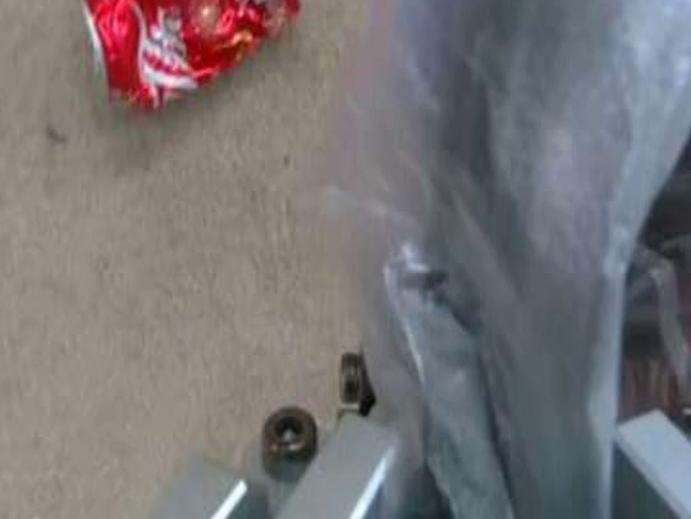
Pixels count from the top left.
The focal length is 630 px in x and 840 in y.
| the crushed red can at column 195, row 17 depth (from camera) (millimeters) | 383 |
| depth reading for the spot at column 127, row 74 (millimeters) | 364 |
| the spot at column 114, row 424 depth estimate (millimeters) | 387 |
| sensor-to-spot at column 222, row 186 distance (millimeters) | 407 |
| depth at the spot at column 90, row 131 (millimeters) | 387 |
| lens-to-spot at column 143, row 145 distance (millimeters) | 395 |
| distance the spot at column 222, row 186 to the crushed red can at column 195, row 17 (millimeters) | 80 |
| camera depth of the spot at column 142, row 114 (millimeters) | 395 |
